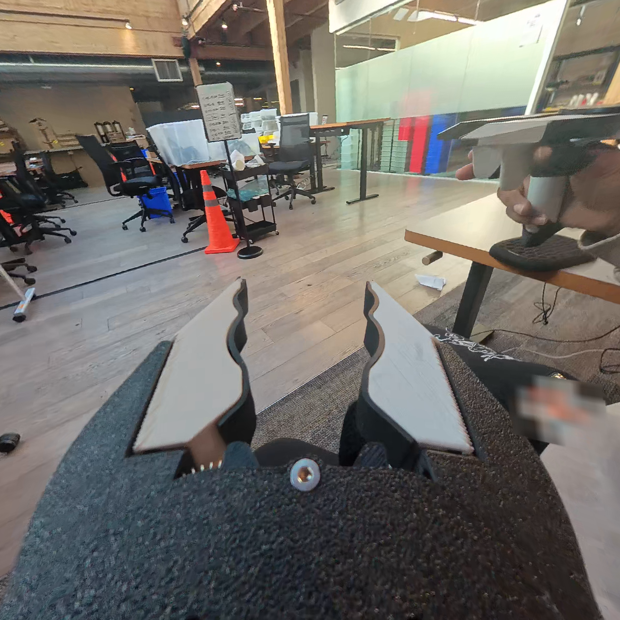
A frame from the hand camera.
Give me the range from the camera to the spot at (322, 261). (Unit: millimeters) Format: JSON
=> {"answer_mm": 2212}
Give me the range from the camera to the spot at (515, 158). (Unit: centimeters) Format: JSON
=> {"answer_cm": 24.8}
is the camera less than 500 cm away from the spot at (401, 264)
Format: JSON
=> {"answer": true}
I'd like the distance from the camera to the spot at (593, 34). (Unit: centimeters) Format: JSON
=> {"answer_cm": 284.1}
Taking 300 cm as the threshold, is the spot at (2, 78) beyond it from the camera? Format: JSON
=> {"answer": true}
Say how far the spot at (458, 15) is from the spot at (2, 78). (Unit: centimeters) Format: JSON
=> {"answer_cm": 778.7}
